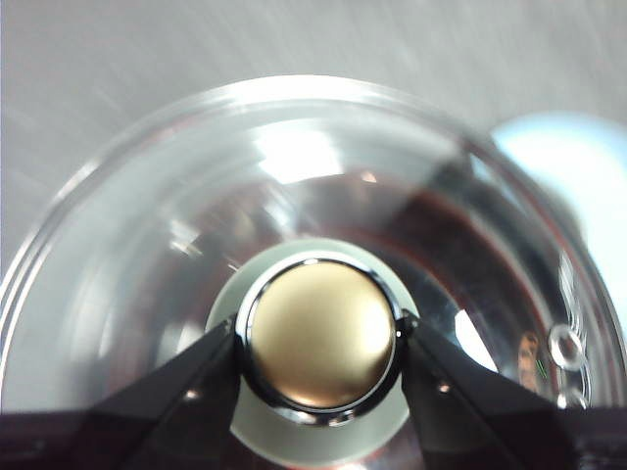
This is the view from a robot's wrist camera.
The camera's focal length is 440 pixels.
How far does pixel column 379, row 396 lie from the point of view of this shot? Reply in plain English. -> 106 millimeters from the camera.
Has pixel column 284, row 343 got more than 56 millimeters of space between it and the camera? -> yes
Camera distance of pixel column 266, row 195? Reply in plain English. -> Estimated at 182 millimeters.
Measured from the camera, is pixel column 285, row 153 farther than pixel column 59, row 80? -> no
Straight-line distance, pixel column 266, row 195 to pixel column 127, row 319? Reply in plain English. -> Around 74 millimeters.
